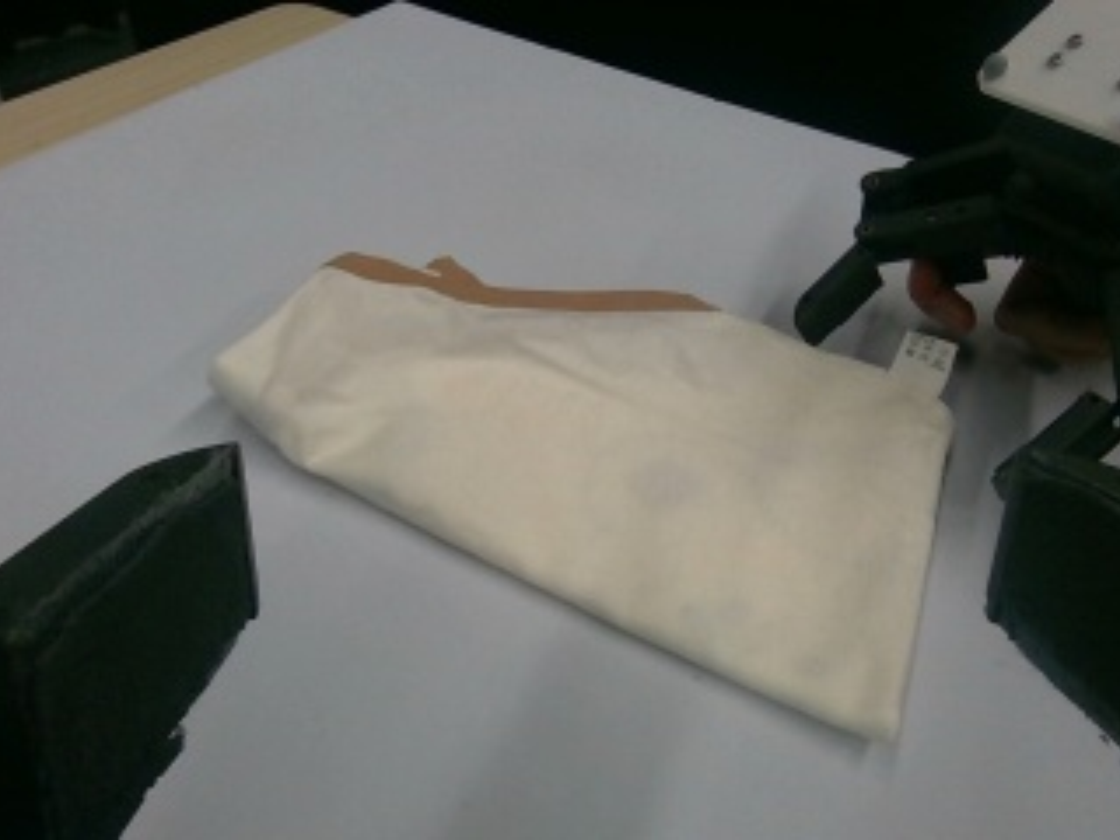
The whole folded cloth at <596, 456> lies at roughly 0.260 meters from the camera.
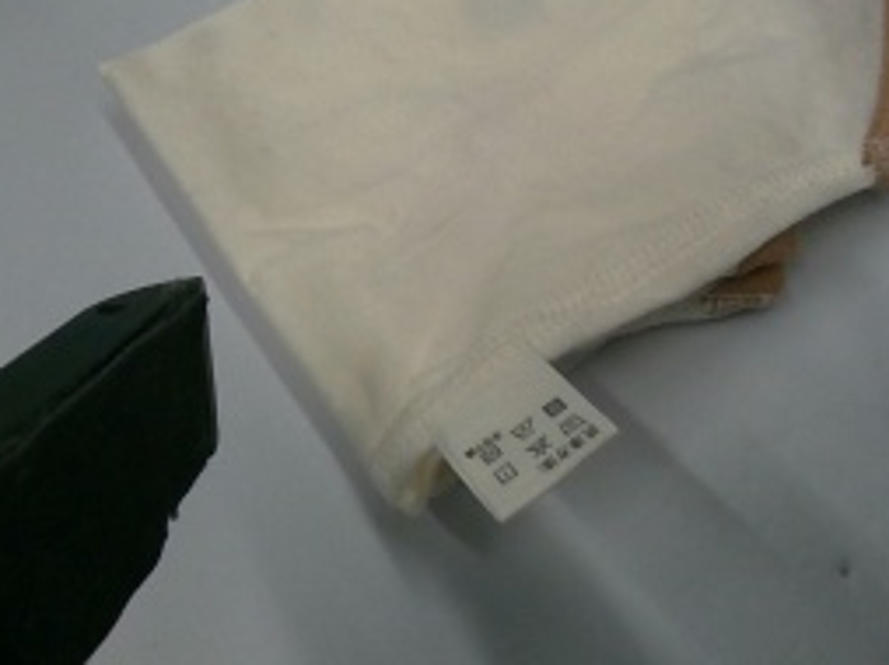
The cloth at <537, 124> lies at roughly 0.157 meters from the camera.
